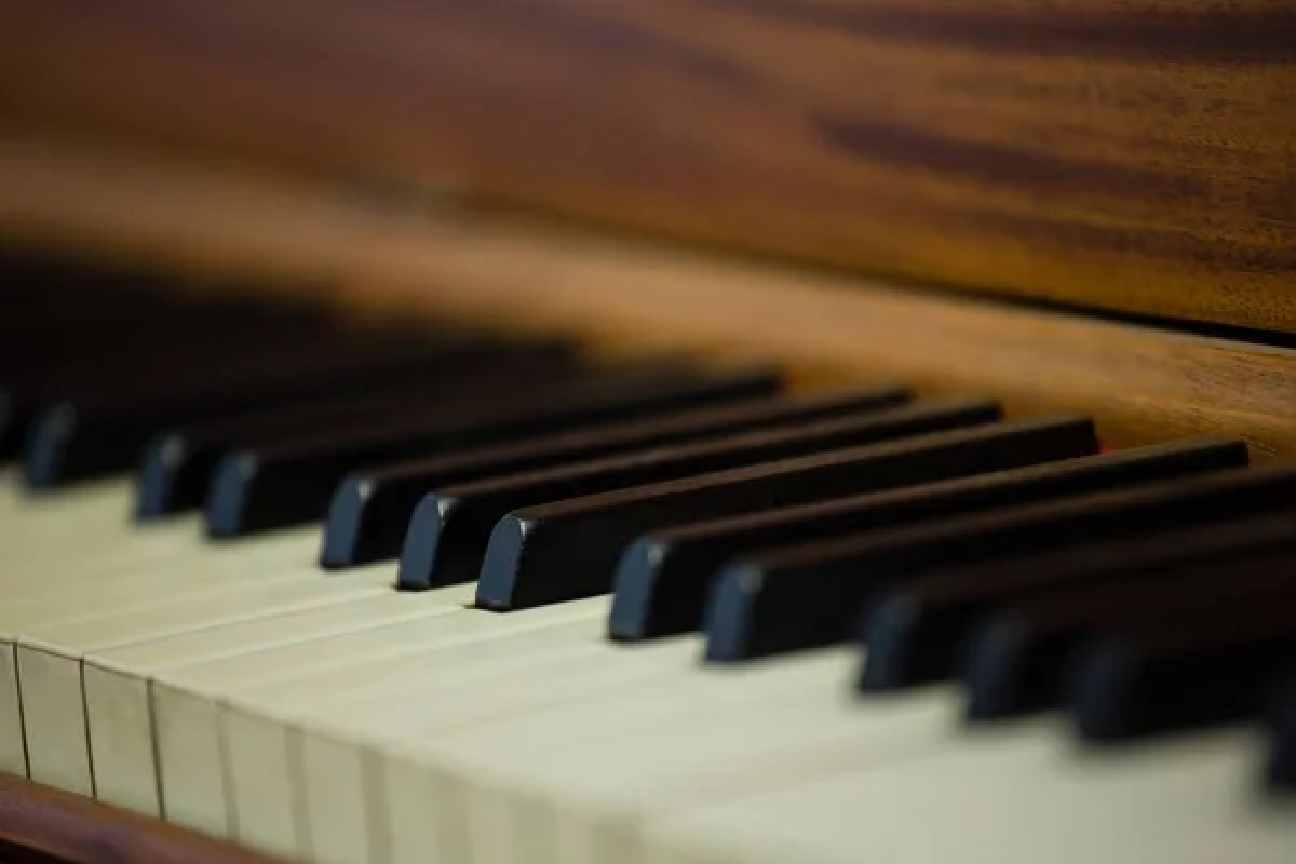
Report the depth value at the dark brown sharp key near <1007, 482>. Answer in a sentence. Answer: From where the picture was taken, the dark brown sharp key near <1007, 482> is about 46.1 centimetres away.
